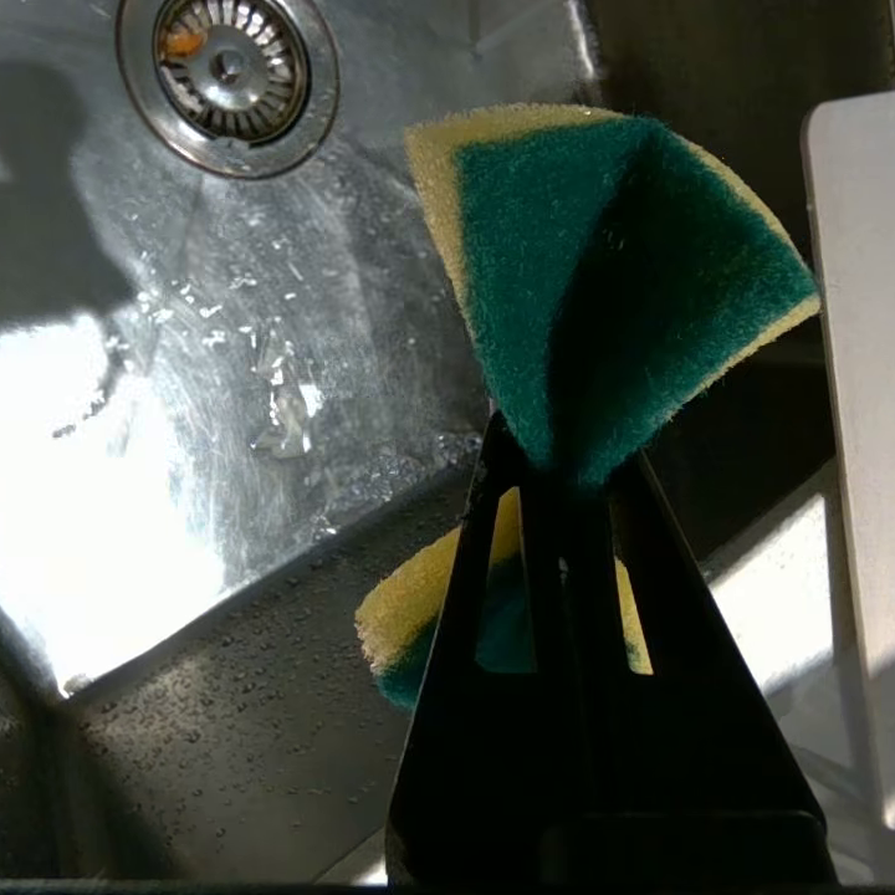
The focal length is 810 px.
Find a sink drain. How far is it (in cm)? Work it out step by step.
Position in the image: (226, 60)
Edges: (128, 88), (337, 88)
Apparent size = 337 − 128 = 209 px
Real size ≈ 11.1 cm
Distance = focal length × real size ÷ apparent size = 810 × 11.1 ÷ 209 = 43.0 cm
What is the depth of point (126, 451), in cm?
41.8
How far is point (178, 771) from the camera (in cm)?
35.9
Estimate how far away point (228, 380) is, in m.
0.443
